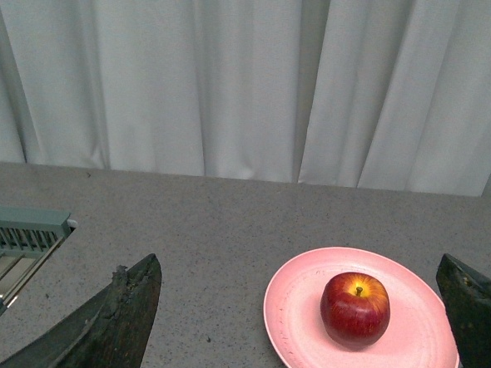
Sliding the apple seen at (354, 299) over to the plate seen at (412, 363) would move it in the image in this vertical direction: down.
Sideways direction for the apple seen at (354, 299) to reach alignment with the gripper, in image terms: left.
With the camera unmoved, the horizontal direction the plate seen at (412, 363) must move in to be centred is left.
